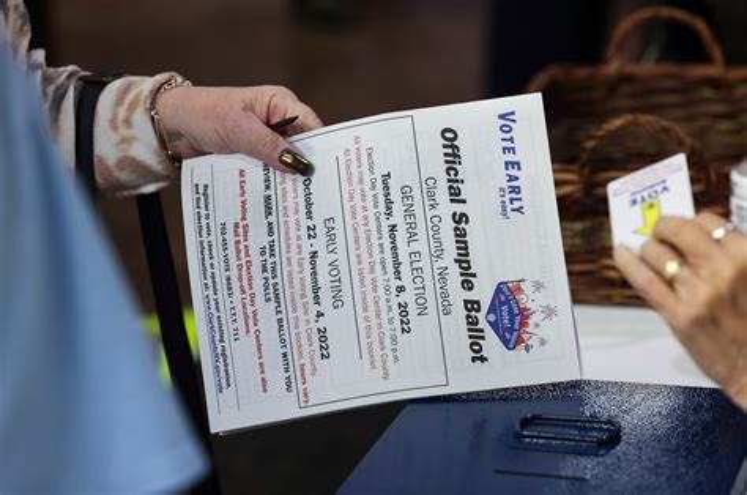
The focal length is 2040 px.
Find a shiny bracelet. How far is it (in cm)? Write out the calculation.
Pixel: (158, 117)
Edge pixels: (169, 160), (172, 76)
Span in pixels = √((172 - 169)² + (160 - 76)²) = 84 px
Real span ≈ 6.5 cm
Distance = focal length · real span / span in pixels = 2040 · 6.5 / 84 = 157.9 cm
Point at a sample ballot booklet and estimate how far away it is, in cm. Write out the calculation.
Pixel: (380, 265)
Edge pixels: (197, 312), (557, 218)
Span in pixels = √((557 - 197)² + (312 - 218)²) = 372 px
Real span ≈ 26.9 cm
Distance = focal length · real span / span in pixels = 2040 · 26.9 / 372 = 147.5 cm
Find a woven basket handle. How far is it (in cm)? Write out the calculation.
Pixel: (624, 123)
Edge pixels: (580, 153), (680, 128)
Span in pixels = √((680 - 580)² + (153 - 128)²) = 103 px
Real span ≈ 9.0 cm
Distance = focal length · real span / span in pixels = 2040 · 9.0 / 103 = 178.3 cm
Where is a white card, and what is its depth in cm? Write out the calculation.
Pixel: (648, 199)
Edge pixels: (612, 232), (686, 167)
Span in pixels = √((686 - 612)² + (232 - 167)²) = 98 px
Real span ≈ 7.2 cm
Distance = focal length · real span / span in pixels = 2040 · 7.2 / 98 = 149.9 cm
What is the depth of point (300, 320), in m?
1.487
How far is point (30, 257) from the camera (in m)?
1.015
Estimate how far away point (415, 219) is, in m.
1.476
